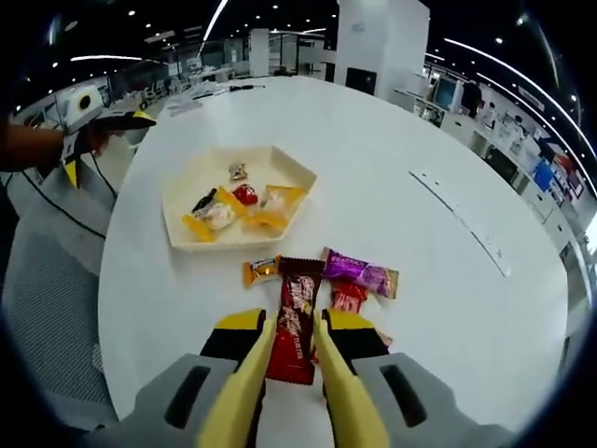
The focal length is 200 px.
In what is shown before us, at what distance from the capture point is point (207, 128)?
472 mm

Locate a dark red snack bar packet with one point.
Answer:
[293,331]

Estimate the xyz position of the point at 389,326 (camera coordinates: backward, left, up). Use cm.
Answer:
(-16.1, -9.2, -10.0)

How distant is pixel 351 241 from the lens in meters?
0.230

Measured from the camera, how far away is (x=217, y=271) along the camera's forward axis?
0.197 m

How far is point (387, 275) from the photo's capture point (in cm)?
18.3

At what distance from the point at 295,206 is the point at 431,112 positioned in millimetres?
3778

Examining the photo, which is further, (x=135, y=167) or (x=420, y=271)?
(x=135, y=167)

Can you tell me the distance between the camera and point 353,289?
17.9cm

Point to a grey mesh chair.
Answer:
[47, 280]

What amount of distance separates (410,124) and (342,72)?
2.750m

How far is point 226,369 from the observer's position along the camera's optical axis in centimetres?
5.3

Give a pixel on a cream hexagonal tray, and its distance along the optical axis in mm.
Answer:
(201,173), 289 mm

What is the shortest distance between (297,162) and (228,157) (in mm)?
125

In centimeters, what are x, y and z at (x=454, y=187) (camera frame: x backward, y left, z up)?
(-33.6, -36.1, 8.7)

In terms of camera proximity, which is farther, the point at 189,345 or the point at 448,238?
the point at 448,238

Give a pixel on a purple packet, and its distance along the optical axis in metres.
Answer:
[359, 271], 0.184 metres

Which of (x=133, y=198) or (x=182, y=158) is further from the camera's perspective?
(x=182, y=158)

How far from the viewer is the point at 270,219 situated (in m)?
0.216

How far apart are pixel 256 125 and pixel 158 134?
1.148 feet

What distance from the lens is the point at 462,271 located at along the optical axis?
0.652 feet
